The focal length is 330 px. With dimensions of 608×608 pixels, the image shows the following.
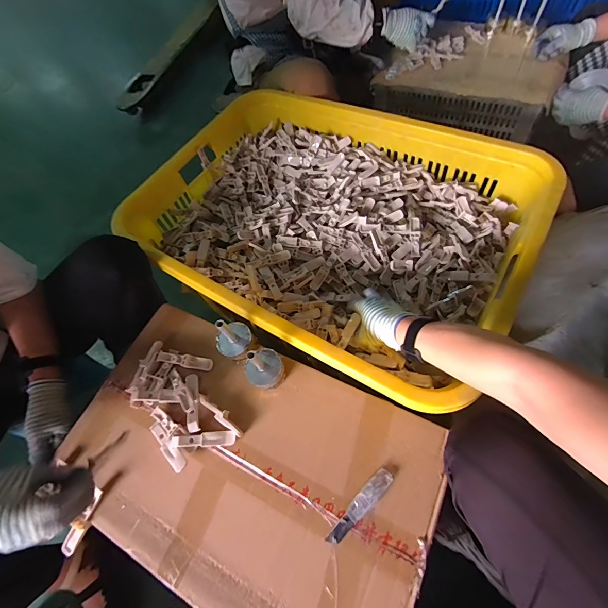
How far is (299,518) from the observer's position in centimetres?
47.4

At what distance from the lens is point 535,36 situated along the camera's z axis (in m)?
1.08

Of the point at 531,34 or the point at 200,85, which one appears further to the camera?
the point at 200,85

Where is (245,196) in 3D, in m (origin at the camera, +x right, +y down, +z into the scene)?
(-0.157, -0.285, 0.870)

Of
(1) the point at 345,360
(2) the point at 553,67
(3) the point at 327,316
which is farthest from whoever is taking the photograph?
(2) the point at 553,67

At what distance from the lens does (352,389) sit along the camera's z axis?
20.89 inches

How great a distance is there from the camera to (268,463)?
509 millimetres

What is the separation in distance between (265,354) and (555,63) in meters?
1.28

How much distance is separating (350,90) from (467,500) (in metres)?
1.30

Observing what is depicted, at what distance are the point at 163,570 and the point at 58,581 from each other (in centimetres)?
40.7

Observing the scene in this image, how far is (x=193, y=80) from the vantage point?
6.542 feet

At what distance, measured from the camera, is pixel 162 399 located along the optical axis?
564mm

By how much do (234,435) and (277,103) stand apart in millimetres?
871

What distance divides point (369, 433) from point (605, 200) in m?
1.14

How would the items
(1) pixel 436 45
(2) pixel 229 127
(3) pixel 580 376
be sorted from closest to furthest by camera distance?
(3) pixel 580 376
(2) pixel 229 127
(1) pixel 436 45

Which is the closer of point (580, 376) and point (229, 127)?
point (580, 376)

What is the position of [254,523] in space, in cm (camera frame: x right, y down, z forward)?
(-7.2, 32.1, 47.9)

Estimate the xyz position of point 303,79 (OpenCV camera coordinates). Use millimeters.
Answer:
(-2, -599, 876)

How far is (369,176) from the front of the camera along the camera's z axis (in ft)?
2.67

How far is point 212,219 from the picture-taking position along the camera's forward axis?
83.5 cm

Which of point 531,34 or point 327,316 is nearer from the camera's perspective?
point 327,316

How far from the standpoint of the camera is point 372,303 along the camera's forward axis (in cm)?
57.3

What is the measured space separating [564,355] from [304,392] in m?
0.47
